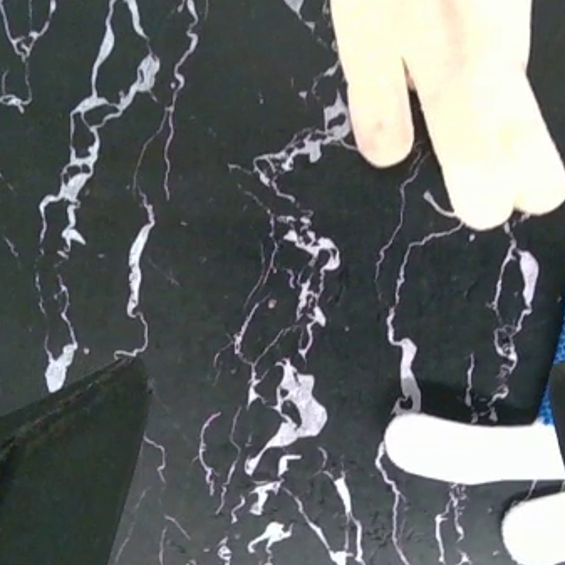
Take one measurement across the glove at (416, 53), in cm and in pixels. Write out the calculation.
Actual span ~ 9.4 cm
Endpoints: (344, 71), (528, 27)
Span in the image = sqrt((528 - 344)**2 + (71 - 27)**2) = 189 px
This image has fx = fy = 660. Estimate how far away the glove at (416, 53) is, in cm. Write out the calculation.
Distance = focal length * actual span / span in the image = 660 * 9.4 / 189 = 32.8 cm
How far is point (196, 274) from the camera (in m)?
0.337
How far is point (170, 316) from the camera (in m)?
0.336
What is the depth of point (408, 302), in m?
0.328
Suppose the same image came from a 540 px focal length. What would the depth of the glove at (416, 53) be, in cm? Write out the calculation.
Distance = focal length * actual span / span in the image = 540 * 9.4 / 189 = 26.9 cm
